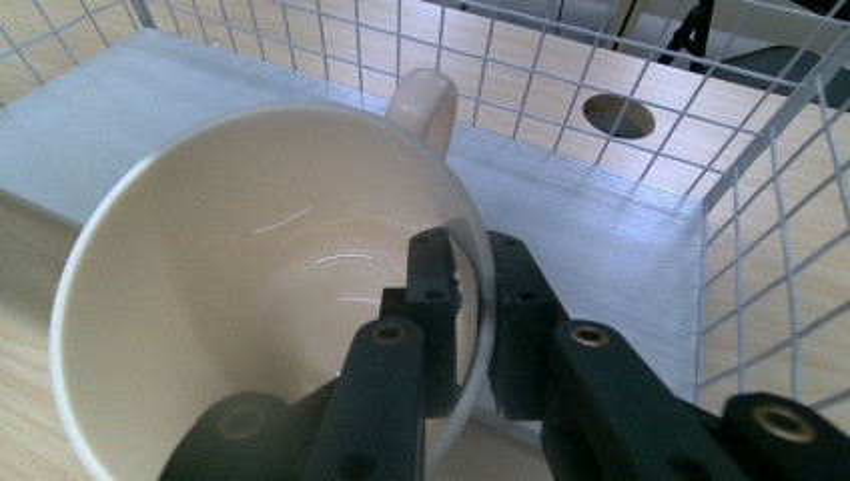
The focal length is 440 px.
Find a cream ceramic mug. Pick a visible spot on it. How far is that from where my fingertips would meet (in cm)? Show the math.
Where the fingertips would meet: at (458, 265), depth: about 11.2 cm
Cream ceramic mug: at (237, 257), depth: about 15.4 cm
Forward = object depth - fingertip depth = 15.4 - 11.2 = 4.2 cm
Right of the fingertips: about -7.5 cm
Down from the fingertips: about 0.0 cm
Straight-line distance = sqrt(forward^2 + right^2 + down^2) = sqrt(4.2^2 + (-7.5)^2 + 0.0^2) = 8.6 cm
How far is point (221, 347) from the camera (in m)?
0.145
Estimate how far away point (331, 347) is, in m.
0.170
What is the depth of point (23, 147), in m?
0.240
